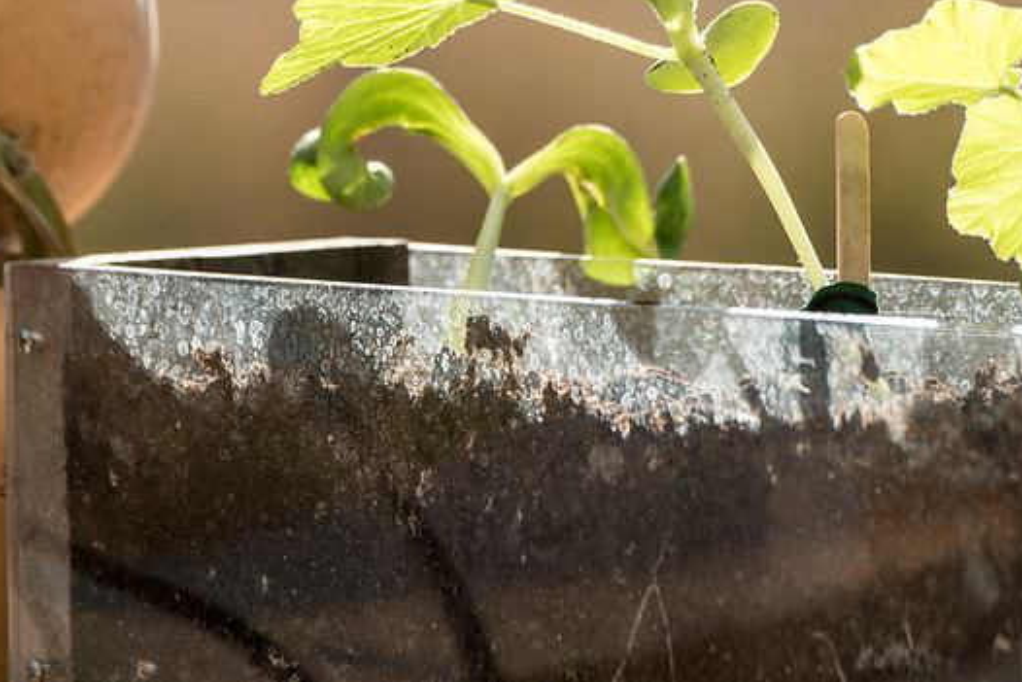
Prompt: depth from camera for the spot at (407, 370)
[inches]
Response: 27.3 inches

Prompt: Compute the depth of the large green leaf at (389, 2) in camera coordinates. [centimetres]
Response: 73.8 centimetres

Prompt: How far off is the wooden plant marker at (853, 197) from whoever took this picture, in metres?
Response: 0.725 metres

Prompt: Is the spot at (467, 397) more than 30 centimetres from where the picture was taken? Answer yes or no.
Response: yes

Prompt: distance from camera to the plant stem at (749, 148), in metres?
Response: 0.723 metres

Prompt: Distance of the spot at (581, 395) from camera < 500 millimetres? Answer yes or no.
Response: no

